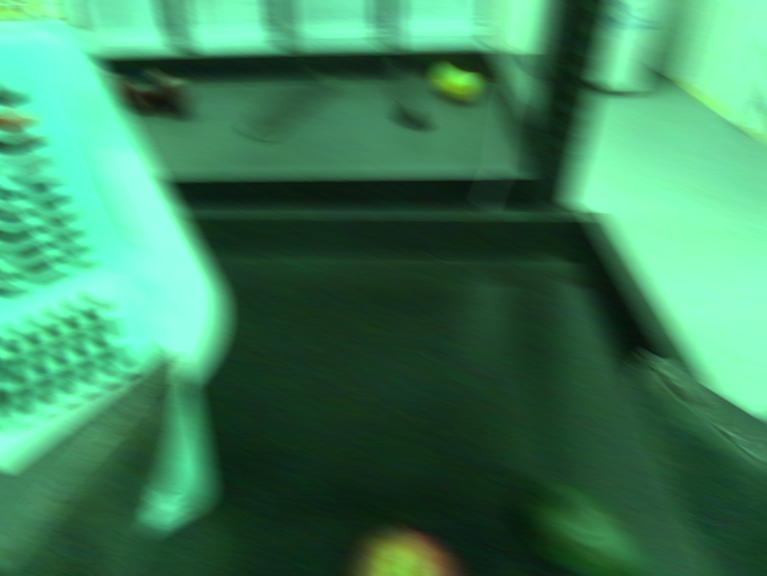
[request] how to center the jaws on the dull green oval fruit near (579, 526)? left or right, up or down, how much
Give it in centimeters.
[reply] right by 15.6; down by 32.4
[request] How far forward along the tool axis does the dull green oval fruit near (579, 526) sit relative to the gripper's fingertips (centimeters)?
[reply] 18.1
